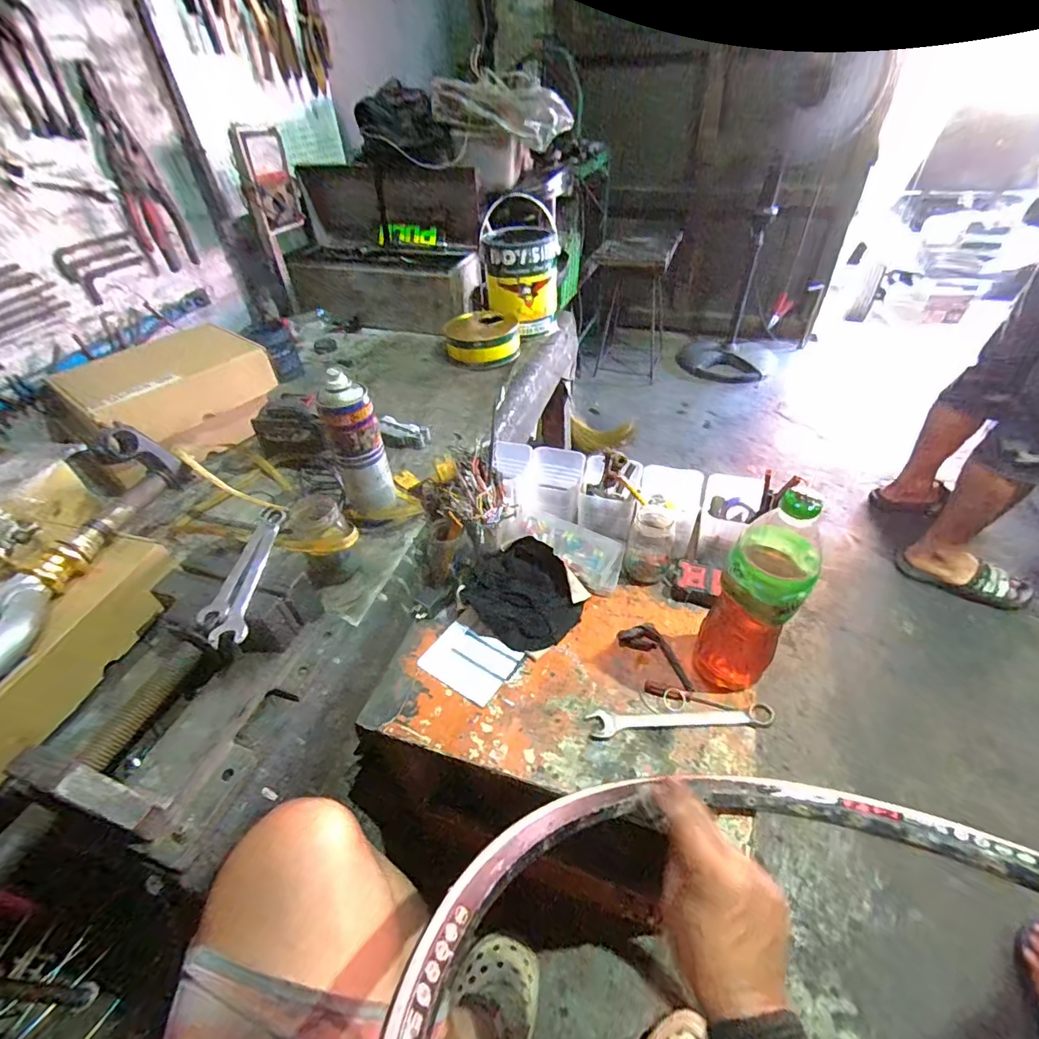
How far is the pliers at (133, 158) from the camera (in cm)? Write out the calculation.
Edges: (76, 61), (180, 270)
Real size across the line of sight: about 40.8 cm
Size in the image = sqrt((180 - 76)^2 + (270 - 61)^2) = 233 px
Focal length: about 490 px
Depth = focal length * real size / size in the image = 490 * 40.8 / 233 = 85.8 cm
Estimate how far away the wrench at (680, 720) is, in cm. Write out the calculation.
Edges: (595, 726), (773, 719)
Real size across the line of sight: about 20.3 cm
Size in the image = sqrt((773 - 595)^2 + (726 - 719)^2) = 178 px
Depth = focal length * real size / size in the image = 490 * 20.3 / 178 = 55.9 cm
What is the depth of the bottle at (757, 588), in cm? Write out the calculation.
Edges: (816, 493), (707, 685)
Real size across the line of sight: about 23.4 cm
Size in the image = sqrt((816 - 707)^2 + (685 - 493)^2) = 221 px
Depth = focal length * real size / size in the image = 490 * 23.4 / 221 = 51.9 cm
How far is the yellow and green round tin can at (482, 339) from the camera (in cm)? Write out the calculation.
Edges: (443, 339), (520, 339)
Real size across the line of sight: about 17.2 cm
Size in the image = 520 - 443 = 77 px
Depth = focal length * real size / size in the image = 490 * 17.2 / 77 = 109.5 cm
